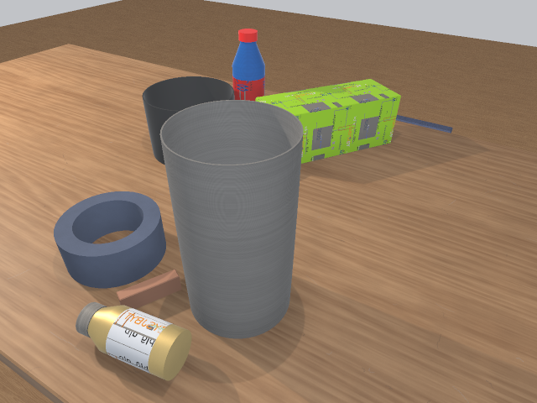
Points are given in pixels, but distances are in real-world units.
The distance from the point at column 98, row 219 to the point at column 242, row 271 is 10 in.
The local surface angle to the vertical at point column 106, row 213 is 0°.
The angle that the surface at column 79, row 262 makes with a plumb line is 0°.
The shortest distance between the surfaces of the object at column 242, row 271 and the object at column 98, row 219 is 2 in.
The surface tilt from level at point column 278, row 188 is 90°.
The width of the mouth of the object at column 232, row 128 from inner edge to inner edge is 4 in.
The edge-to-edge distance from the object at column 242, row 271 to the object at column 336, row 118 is 8 in.
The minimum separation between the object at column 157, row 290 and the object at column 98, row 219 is 1 in.
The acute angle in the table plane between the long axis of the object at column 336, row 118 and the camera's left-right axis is 24°.
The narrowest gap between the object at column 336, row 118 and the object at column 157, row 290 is 10 in.
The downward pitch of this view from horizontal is 37°.
